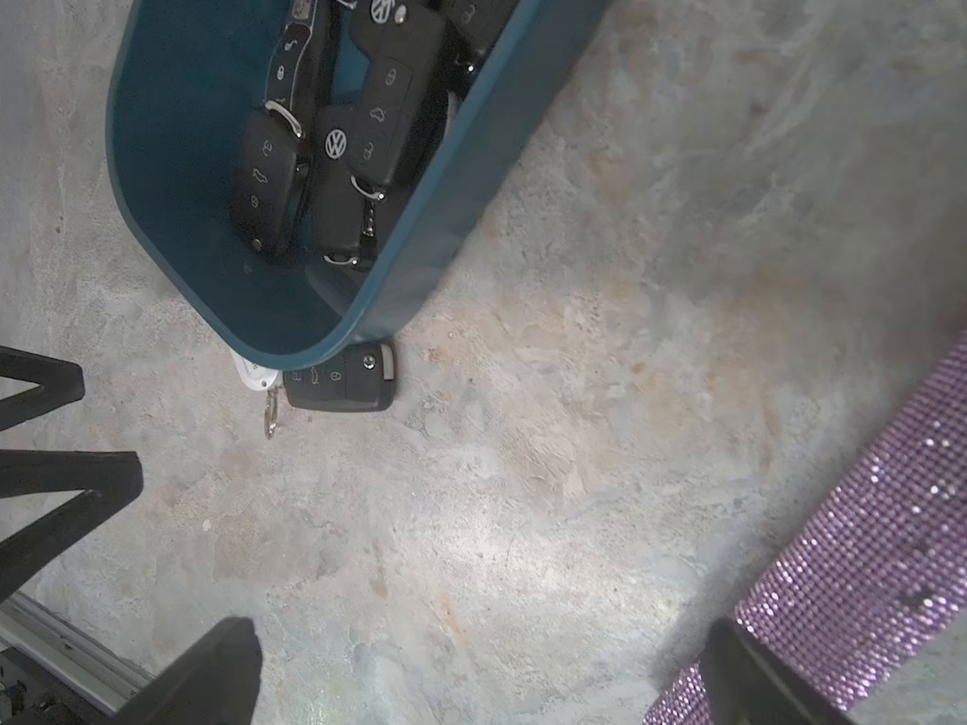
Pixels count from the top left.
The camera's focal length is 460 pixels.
Right or left: which way to slide the gripper toward the purple glitter microphone?
The purple glitter microphone is positioned to the gripper's right.
How far are the tips of the gripper jaws from the black car key near column 350, row 384 (mm)?
Right now, the black car key near column 350, row 384 is 157 millimetres from the gripper tips.
Advance the TCP 10 millimetres along its approach direction: would it remain short of the purple glitter microphone?
yes
